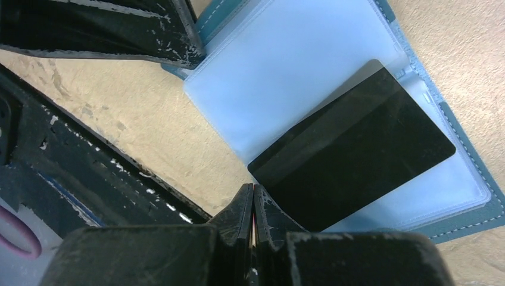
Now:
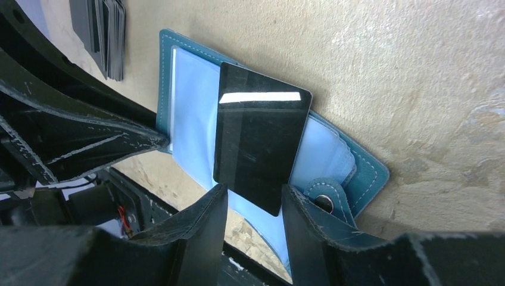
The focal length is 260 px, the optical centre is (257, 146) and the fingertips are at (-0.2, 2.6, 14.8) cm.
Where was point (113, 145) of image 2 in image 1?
[133, 25]
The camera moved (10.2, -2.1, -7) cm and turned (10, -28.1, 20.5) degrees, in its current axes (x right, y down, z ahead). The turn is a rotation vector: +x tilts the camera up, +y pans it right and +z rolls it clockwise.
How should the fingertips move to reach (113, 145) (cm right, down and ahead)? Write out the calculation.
Same point in image 1: (133, 25)
Lens distortion: small
With the camera's turn undone = (133, 25) rotated by (-10, 28.1, -20.5) degrees = (248, 108)
Parallax in x = 248 - 113 = 135 px
Pixels from centre = 248 - 257 = -9 px
Depth = (focal length * move right - pixels from centre * move ahead) / parallax = (260 * 10.2 - (-9) * (-7)) / 135 = (2652 - 63) / 135 = 2589 / 135 = 19.2 cm
Right of the camera ≈ -10.8 cm
Down from the camera ≈ -0.1 cm
Offset = (right, down, depth) - fingertips = (-10.8, -0.1, 19.2) - (-0.2, 2.6, 14.8) = (-10.6, -2.7, 4.4) cm
Would the fingertips close on that exact spot? no
